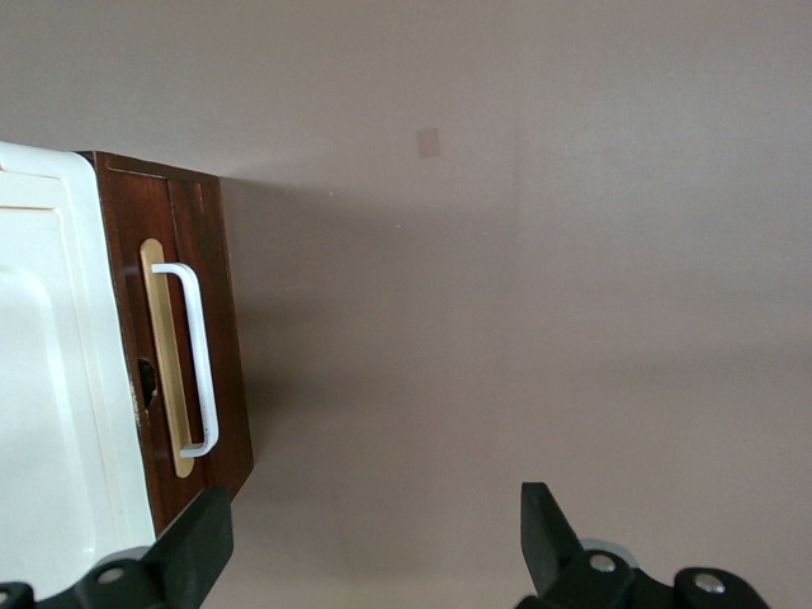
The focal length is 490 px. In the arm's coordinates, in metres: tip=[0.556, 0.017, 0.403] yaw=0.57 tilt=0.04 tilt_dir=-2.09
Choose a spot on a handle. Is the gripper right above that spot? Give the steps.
Handle: pixel (182, 272)
Where the gripper would land: (408, 293)
Offset right in the image: about -0.179 m
Offset up in the image: about 0.041 m
Image right, in the arm's axes = (cos(yaw), sin(yaw)) = (cos(0.57), sin(0.57)) = (0.842, 0.540)
Image up, in the arm's axes = (-sin(yaw), cos(yaw)) = (-0.540, 0.842)
Move = offset right * image right + offset up * image up = -0.179 * (0.842, 0.540) + 0.041 * (-0.540, 0.842) = (-0.173, -0.062) m
Goal = tip + move = (0.556, 0.017) + (-0.173, -0.062) = (0.383, -0.045) m
Distance to move = sqrt((-0.173)^2 + (-0.062)^2) = 0.184 m
Lined up (within 0.02 m)? 0.184 >= 0.02, so no
